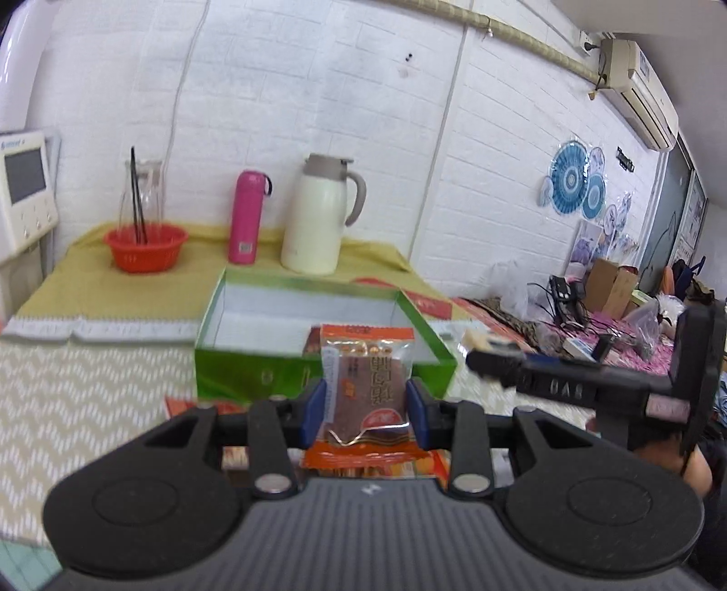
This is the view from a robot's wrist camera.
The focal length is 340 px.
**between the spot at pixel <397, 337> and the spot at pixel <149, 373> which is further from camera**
The spot at pixel <149, 373>.

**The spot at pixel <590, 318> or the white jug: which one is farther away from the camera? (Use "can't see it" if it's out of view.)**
The spot at pixel <590, 318>.

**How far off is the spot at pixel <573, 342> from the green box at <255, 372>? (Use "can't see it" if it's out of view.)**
Roughly 90.6 cm.

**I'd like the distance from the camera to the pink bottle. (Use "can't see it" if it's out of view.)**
Roughly 66.2 cm.

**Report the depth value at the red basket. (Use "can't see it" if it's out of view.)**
Roughly 49.4 cm.

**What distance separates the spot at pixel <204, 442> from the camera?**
Roughly 7.1 cm.

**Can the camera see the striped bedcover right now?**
No.

